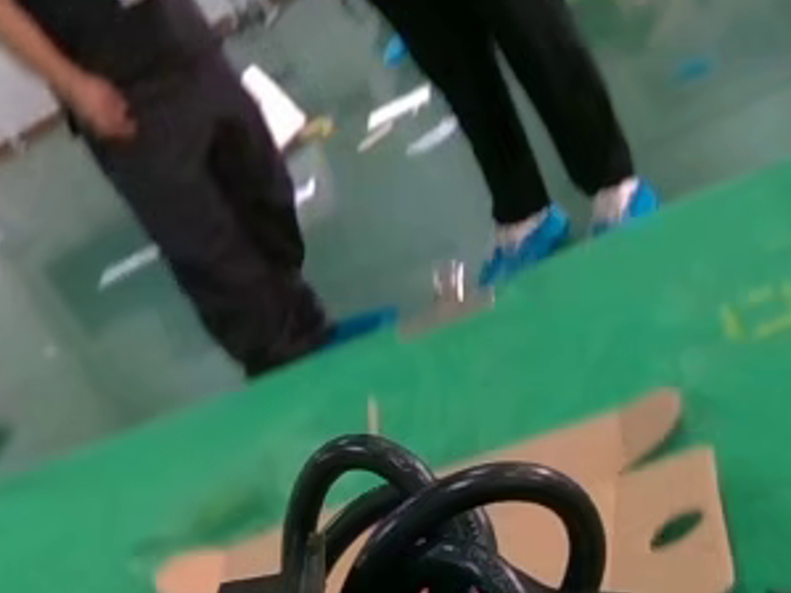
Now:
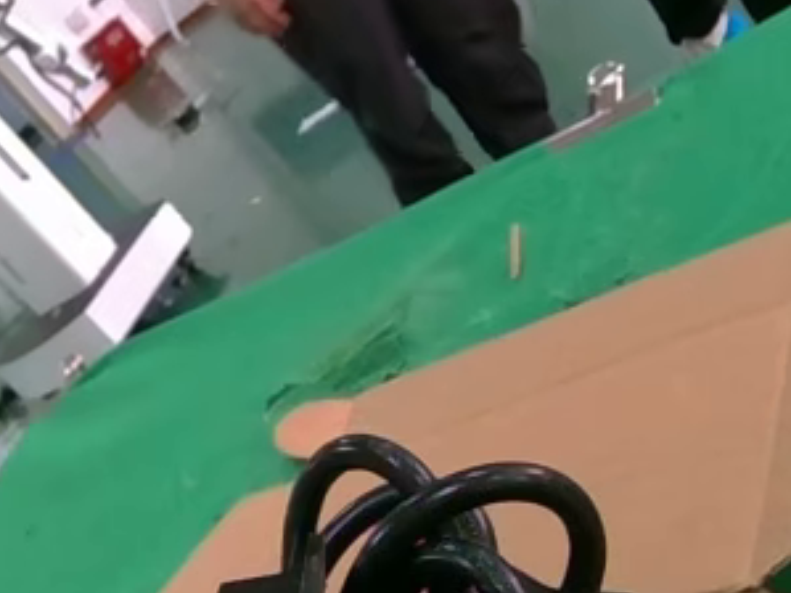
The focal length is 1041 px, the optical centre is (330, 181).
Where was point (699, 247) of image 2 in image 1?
[536, 429]
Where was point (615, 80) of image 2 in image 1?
[457, 279]
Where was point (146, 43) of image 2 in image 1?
out of view
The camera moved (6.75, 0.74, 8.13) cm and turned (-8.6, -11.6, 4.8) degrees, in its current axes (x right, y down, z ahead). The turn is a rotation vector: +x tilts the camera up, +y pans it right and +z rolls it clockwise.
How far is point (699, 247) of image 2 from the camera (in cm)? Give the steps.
Match in image 1: (536, 429)
Lens distortion: small
Without the rotation = (536, 429) rotated by (8.6, 11.6, -4.8) degrees = (775, 251)
Disparity in x = 775 - 699 = 76 px
Pixels from centre = 775 - 330 = 445 px
Depth = (focal length * move right - pixels from centre * move ahead) / disparity = (1041 * 6.75 - 445 * 8.13) / 76 = (7026.75 - 3617.85) / 76 = 3408.9 / 76 = 44.9 cm
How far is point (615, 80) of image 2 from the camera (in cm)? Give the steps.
Match in image 1: (457, 279)
Lens distortion: small
Without the rotation = (457, 279) rotated by (8.6, 11.6, -4.8) degrees = (681, 102)
Disparity in x = 681 - 615 = 66 px
Pixels from centre = 681 - 330 = 351 px
Depth = (focal length * move right - pixels from centre * move ahead) / disparity = (1041 * 6.75 - 351 * 8.13) / 66 = (7026.75 - 2853.63) / 66 = 4173.12 / 66 = 63.2 cm
